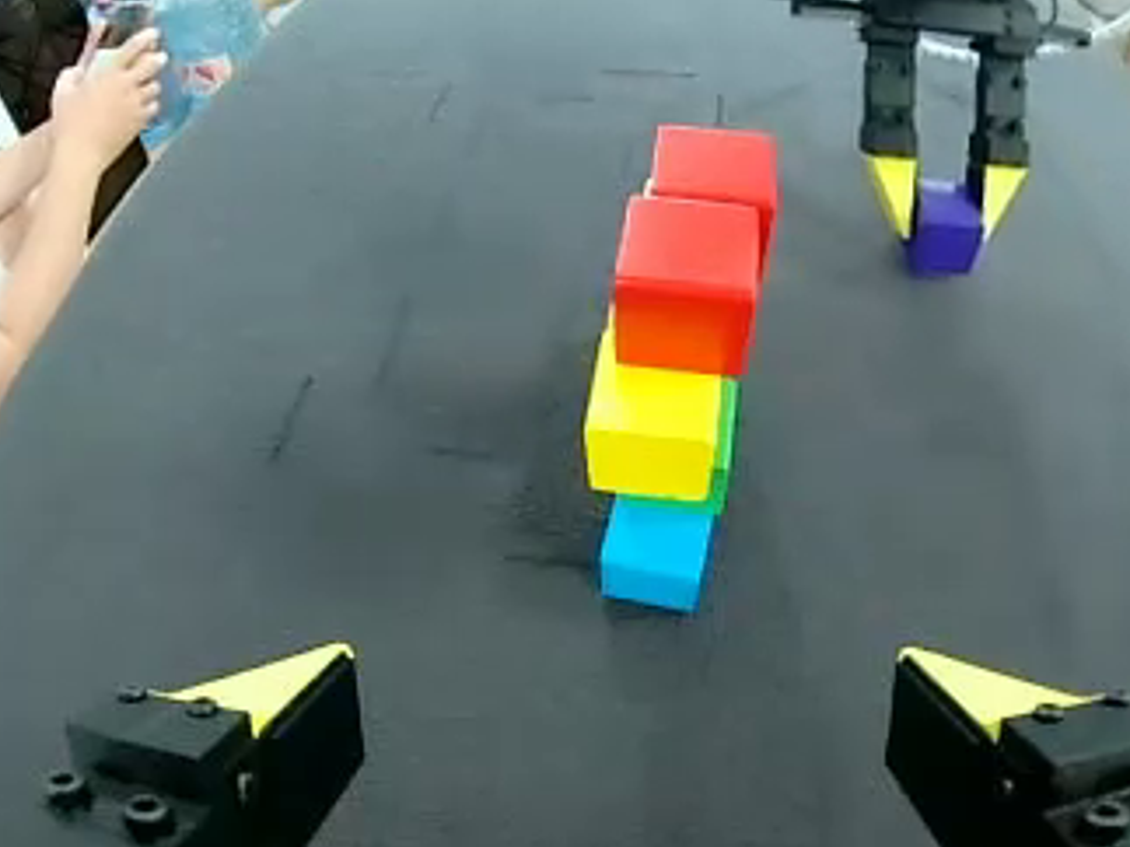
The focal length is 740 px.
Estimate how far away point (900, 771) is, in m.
0.093
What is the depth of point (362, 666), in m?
0.220
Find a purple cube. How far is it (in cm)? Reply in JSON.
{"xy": [949, 225], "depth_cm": 28.9}
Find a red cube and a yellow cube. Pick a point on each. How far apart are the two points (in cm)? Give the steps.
Red cube: pixel (683, 288), depth ≈ 15.7 cm
Yellow cube: pixel (652, 418), depth ≈ 17.0 cm
Difference across the image ≈ 2.9 cm
Depth difference = 17.0 - 15.7 = 1.3 cm
Straight-line distance = √(difference across the image² + depth difference²) = √(2.9² + 1.3²) = 3.2 cm
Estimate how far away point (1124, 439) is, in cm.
26.6
